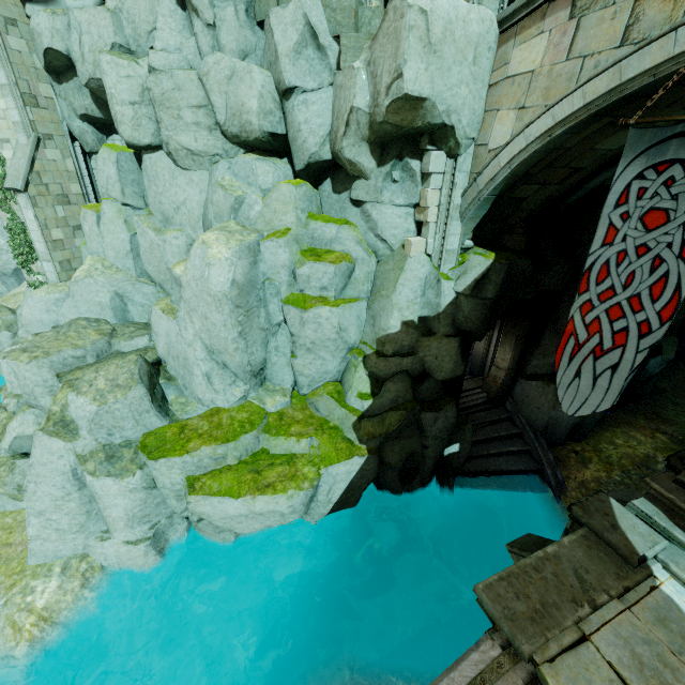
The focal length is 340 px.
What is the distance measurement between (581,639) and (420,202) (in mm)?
9084

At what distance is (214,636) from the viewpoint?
28.5 feet

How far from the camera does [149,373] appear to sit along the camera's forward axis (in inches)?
396

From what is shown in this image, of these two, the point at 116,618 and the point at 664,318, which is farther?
the point at 116,618

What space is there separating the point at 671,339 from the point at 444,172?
12.5m

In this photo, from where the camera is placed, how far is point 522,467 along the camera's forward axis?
12742 mm

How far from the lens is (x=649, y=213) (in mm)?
5418

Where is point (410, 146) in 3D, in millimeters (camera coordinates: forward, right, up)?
(8734, 1733, 5009)

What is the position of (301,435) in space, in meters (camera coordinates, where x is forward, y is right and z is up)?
(10.30, -1.24, -2.78)

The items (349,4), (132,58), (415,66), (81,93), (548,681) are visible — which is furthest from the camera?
(81,93)

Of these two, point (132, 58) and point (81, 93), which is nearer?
point (132, 58)

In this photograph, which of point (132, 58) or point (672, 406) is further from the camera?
point (672, 406)

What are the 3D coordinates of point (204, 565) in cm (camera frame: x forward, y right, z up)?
(1021, -410, -665)

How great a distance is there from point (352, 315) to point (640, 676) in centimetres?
876

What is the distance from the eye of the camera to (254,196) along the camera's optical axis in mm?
10852

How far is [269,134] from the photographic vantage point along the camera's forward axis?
33.1 ft

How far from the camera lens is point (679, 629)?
4.28 meters

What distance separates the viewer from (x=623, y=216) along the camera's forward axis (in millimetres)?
5738

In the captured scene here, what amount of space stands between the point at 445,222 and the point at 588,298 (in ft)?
13.7

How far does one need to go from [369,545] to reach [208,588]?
15.9 ft

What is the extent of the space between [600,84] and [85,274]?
1573 cm

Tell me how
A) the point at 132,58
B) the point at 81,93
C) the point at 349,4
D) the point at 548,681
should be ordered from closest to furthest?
the point at 548,681
the point at 349,4
the point at 132,58
the point at 81,93

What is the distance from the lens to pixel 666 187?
517cm
